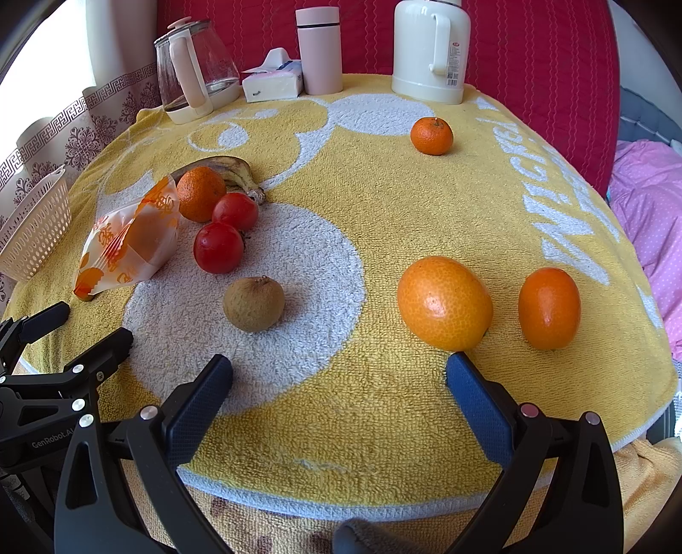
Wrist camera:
Q: Who is nearer to the camera, the spot at pixel [338, 203] or the spot at pixel [182, 478]?
(A) the spot at pixel [338, 203]
(B) the spot at pixel [182, 478]
A: (B) the spot at pixel [182, 478]
Q: Is the spot at pixel [321, 244] or the spot at pixel [302, 441] the nearer one?
(A) the spot at pixel [321, 244]
(B) the spot at pixel [302, 441]
A: (B) the spot at pixel [302, 441]
Q: distance from the spot at pixel [182, 478] to the spot at pixel [321, 244]?
(A) 3 inches
(B) 6 inches
(C) 22 inches
(D) 11 inches
A: (B) 6 inches
Q: Which is farther from the spot the photo was taken from, the spot at pixel [244, 388] or the spot at pixel [384, 287]?
(A) the spot at pixel [244, 388]
(B) the spot at pixel [384, 287]
A: (B) the spot at pixel [384, 287]
